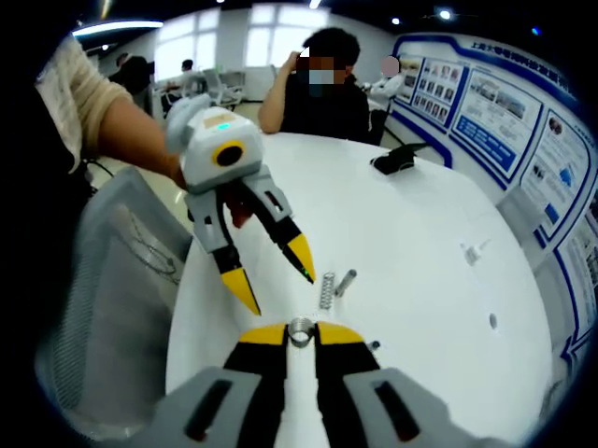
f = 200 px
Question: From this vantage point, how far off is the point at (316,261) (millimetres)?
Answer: 295 mm

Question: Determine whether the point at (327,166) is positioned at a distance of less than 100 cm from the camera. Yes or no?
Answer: yes

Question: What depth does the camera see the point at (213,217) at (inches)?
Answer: 6.5 in

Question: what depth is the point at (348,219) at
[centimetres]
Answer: 36.8 cm

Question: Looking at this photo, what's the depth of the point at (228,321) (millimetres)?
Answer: 215 mm

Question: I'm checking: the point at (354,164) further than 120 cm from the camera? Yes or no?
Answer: no

